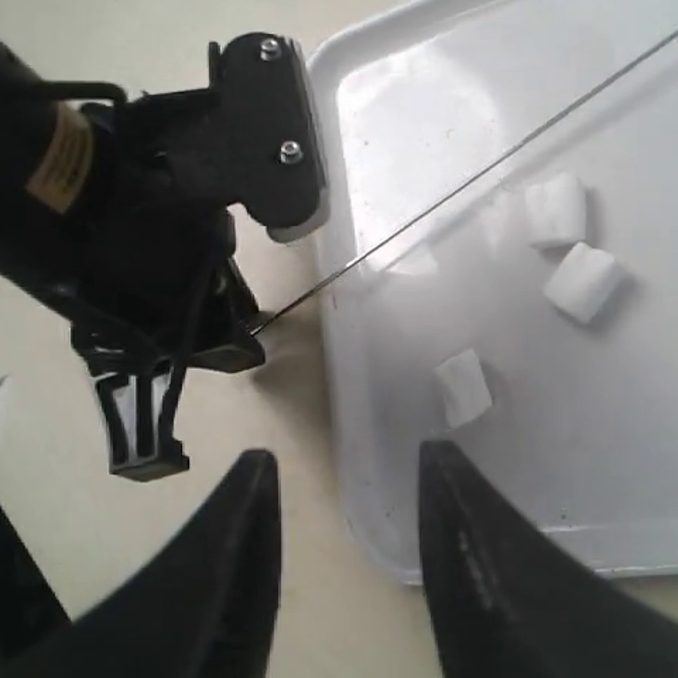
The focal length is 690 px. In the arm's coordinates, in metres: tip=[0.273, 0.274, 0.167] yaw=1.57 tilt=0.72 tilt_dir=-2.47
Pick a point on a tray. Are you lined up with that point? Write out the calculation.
Tray: pixel (332, 355)
Going straight down, the gripper lands at: (552, 474)
Error right in the image ≈ -0.093 m
Error up in the image ≈ 0.049 m
Image right, in the arm's axes = (cos(yaw), sin(yaw)) = (cos(1.57), sin(1.57)) = (0.001, 1.000)
Image up, in the arm's axes = (-sin(yaw), cos(yaw)) = (-1.000, 0.001)
Move = error right × image right + error up × image up = -0.093 × (0.001, 1.000) + 0.049 × (-1.000, 0.001) = (-0.049, -0.093) m
Target = tip + move = (0.273, 0.274) + (-0.049, -0.093) = (0.224, 0.181) m
Distance to move = √((-0.049)² + (-0.093)²) = 0.105 m
Lined up (within 0.02 m)? 0.105 ≥ 0.02, so no
